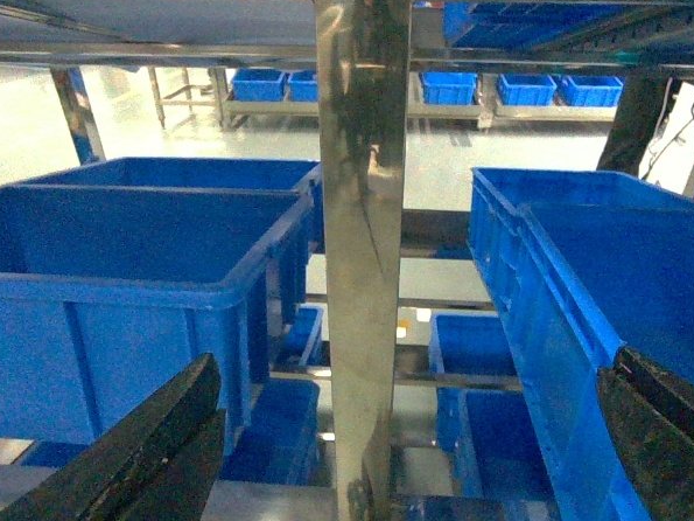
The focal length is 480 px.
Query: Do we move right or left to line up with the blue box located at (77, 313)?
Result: Left
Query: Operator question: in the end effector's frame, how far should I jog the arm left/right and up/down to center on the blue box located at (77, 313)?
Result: Left: 243 millimeters / down: 163 millimeters
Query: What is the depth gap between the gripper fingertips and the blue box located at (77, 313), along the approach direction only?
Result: 226 millimeters
